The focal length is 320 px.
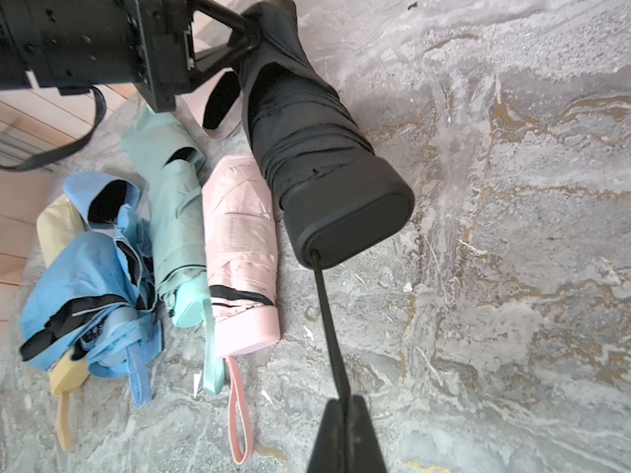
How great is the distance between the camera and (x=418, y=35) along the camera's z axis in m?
0.260

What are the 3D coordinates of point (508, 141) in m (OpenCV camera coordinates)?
(0.122, -0.056, 0.190)

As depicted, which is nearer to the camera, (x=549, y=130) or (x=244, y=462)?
(x=549, y=130)

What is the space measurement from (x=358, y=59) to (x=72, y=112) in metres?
0.701

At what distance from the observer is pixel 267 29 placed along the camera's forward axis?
0.263 meters

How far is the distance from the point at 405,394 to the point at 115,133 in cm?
66.8

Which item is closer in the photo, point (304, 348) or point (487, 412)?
point (487, 412)

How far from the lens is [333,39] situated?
32.7 centimetres

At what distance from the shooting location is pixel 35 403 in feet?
1.607

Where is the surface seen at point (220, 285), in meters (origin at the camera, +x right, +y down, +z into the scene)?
(-0.073, 0.036, 0.265)

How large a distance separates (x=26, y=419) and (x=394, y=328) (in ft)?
1.839

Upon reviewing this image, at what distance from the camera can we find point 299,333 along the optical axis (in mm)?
247

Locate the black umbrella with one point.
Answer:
[350, 219]

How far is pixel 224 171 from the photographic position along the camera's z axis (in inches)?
11.51

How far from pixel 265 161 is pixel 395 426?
0.167 metres

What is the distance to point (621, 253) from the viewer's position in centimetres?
14.2

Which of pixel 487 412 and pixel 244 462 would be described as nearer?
pixel 487 412

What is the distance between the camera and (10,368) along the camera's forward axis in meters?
0.591
